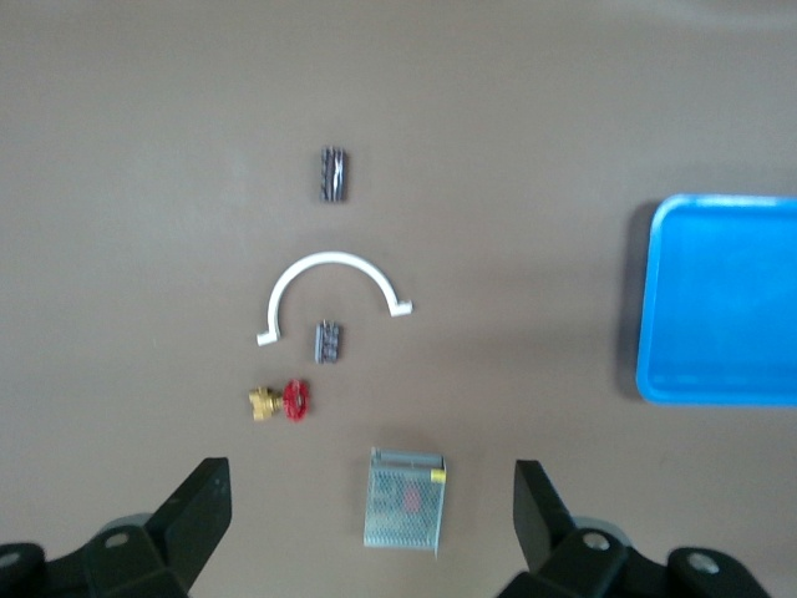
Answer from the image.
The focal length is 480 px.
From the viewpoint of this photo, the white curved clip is 23.7 inches away.
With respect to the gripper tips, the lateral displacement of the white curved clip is 0.3 inches right.
